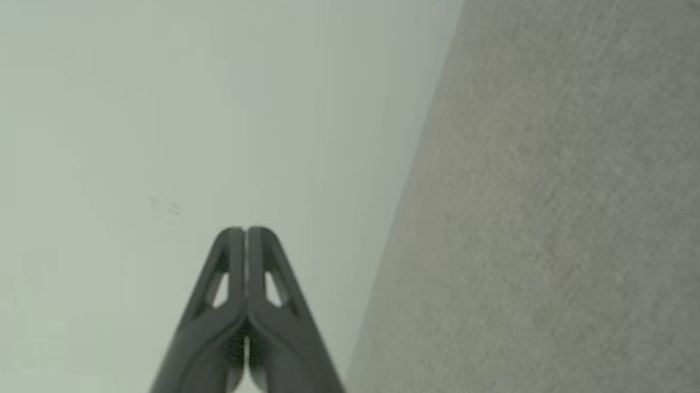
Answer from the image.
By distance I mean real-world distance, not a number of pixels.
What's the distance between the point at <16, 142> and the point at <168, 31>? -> 26.2 cm.
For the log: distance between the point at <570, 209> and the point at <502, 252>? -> 5.6 cm.
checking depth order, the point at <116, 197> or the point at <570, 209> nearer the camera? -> The point at <570, 209>.
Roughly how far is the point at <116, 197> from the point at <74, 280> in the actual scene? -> 19.5 cm.
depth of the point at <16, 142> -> 58.9 cm.
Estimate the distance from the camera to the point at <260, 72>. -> 58.6 cm.
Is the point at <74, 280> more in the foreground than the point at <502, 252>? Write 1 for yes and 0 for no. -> 0
